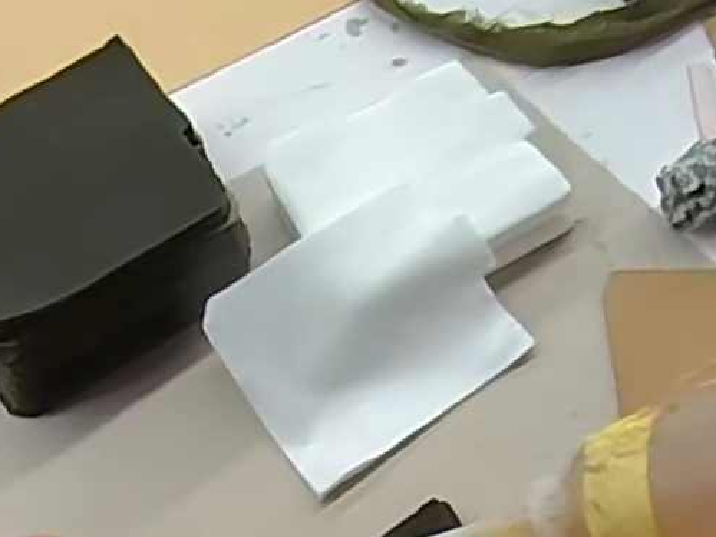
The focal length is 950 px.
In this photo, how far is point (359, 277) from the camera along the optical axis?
0.44 metres

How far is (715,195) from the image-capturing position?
46.7 cm

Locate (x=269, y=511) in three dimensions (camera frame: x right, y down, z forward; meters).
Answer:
(-0.039, 0.106, 0.413)

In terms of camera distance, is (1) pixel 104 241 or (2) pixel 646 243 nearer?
(1) pixel 104 241

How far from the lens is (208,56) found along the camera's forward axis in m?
0.59

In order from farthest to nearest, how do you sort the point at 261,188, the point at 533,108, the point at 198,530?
the point at 533,108 > the point at 261,188 > the point at 198,530

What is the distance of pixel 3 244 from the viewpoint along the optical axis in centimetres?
42.1

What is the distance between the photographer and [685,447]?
0.987 ft

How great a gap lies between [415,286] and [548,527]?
0.466ft

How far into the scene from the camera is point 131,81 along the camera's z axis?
47.8cm

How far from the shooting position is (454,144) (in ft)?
1.59

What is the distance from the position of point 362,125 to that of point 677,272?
0.572ft

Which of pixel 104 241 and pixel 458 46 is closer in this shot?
pixel 104 241

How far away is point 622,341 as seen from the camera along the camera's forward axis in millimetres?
453

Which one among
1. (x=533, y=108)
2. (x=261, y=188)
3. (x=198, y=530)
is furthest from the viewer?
(x=533, y=108)

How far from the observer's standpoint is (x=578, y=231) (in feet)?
1.60

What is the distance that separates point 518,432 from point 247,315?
0.13 m

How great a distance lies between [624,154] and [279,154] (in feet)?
0.62

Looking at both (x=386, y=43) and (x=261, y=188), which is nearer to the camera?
(x=261, y=188)

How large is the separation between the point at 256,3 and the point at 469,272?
265mm

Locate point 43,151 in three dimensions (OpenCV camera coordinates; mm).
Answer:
(-150, -56, 452)

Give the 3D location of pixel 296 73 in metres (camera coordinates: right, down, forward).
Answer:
(-0.037, -0.117, 0.571)

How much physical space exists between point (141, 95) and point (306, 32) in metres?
0.15
